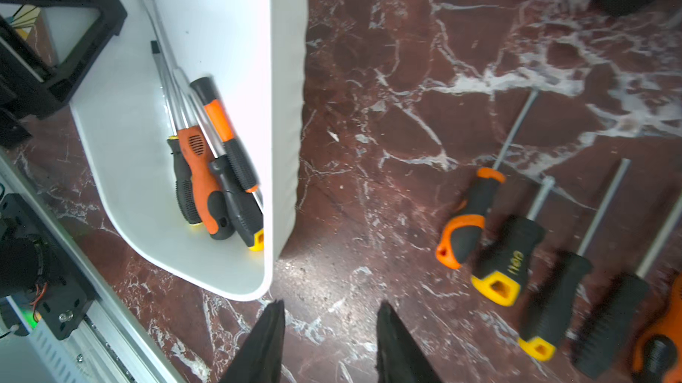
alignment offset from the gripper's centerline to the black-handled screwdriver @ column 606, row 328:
19.6 cm right / 8.4 cm down
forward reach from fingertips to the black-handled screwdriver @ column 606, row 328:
5.2 cm
